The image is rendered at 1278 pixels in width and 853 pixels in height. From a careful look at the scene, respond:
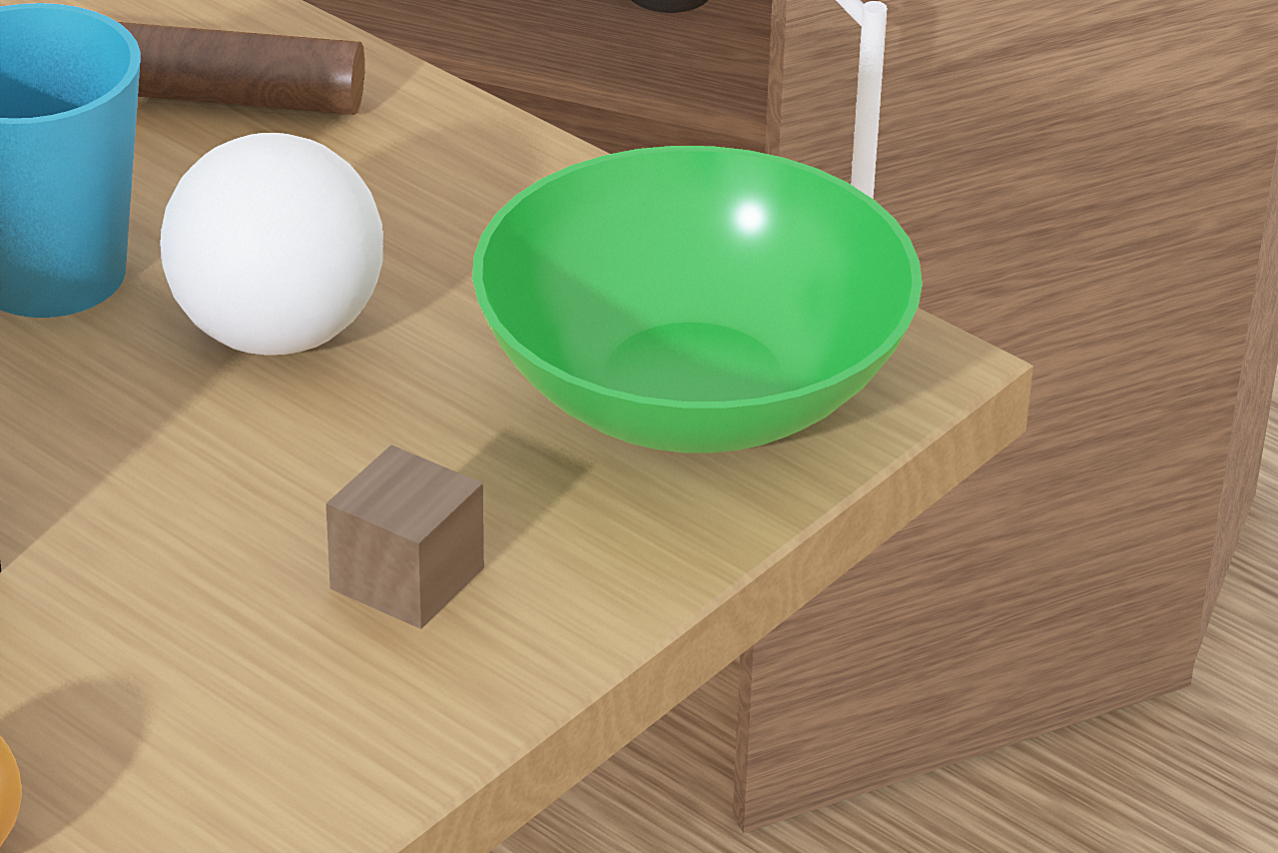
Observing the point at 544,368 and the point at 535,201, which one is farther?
the point at 535,201

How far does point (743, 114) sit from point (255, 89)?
754mm

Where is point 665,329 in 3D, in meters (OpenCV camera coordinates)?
(0.008, -0.030, 1.068)

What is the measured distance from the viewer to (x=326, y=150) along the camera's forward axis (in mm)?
1041

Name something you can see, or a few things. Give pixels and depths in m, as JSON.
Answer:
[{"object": "bowl", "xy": [696, 294], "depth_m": 1.078}]

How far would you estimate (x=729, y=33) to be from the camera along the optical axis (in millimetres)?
1949

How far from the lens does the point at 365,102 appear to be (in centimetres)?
117.5

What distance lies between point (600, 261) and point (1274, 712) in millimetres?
1004

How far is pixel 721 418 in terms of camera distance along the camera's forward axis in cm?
97.7

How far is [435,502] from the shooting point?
956 millimetres

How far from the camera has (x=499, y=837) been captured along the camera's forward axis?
93.3 centimetres

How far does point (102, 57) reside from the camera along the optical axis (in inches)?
42.09

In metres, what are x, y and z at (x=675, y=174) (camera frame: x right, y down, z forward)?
(0.012, -0.080, 1.078)

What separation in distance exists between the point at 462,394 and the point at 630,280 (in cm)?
6.9

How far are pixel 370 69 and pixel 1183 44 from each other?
61.6 centimetres

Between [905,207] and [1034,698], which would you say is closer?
[905,207]

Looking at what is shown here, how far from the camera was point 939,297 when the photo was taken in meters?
1.712

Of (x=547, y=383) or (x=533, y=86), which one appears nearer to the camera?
(x=547, y=383)
